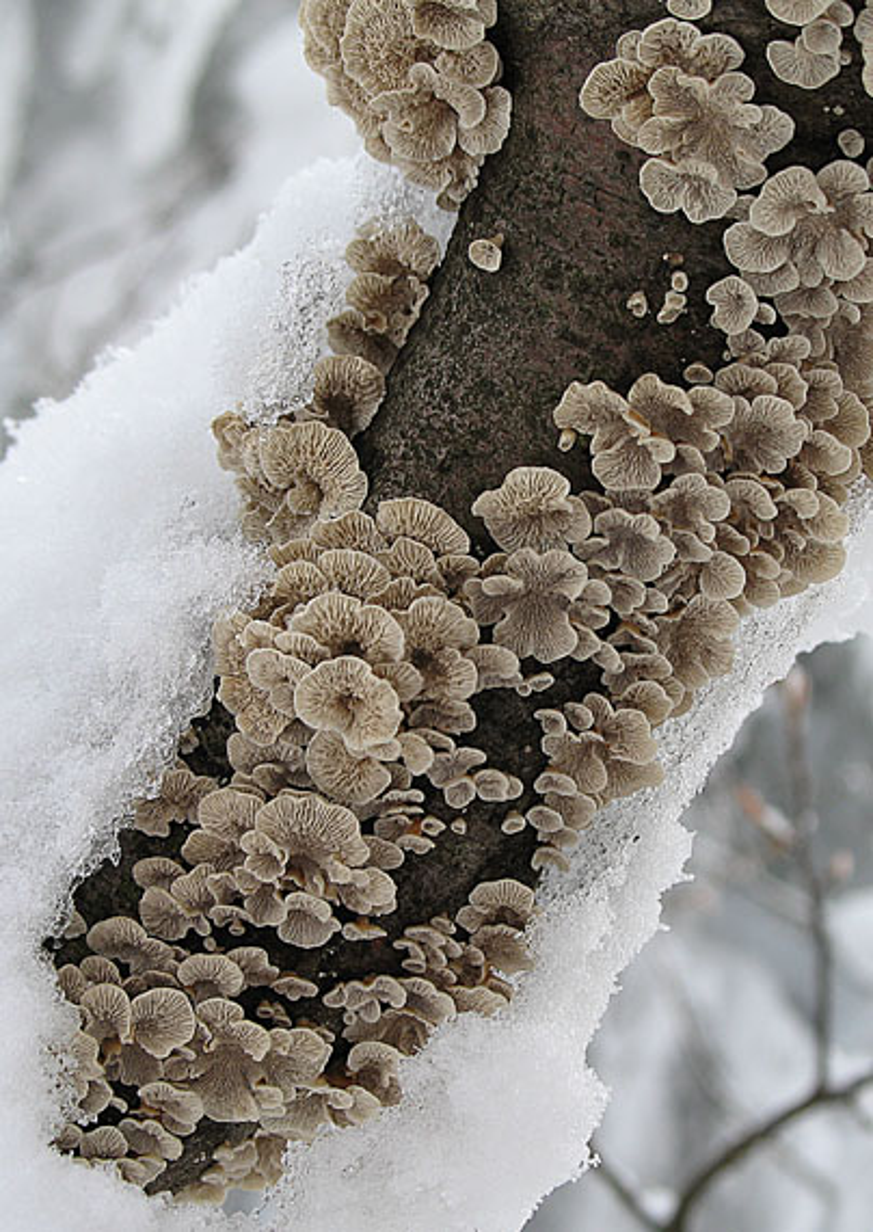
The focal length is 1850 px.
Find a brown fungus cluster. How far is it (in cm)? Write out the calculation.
Location: (688, 117)
Edge pixels: (623, 35), (744, 191)
Size in pixels = √((744 − 623)² + (191 − 35)²) = 197 px
True size ≈ 3.4 cm
Distance = focal length × true size / size in pixels = 1850 × 3.4 / 197 = 31.9 cm
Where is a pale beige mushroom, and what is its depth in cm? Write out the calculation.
Location: (532, 604)
Edge pixels: (511, 649), (556, 550)
Size in pixels = √((556 − 511)² + (649 − 550)²) = 109 px
True size ≈ 2.0 cm
Distance = focal length × true size / size in pixels = 1850 × 2.0 / 109 = 33.9 cm
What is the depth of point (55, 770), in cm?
34.6
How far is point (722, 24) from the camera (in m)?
0.316
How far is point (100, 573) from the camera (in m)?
0.365
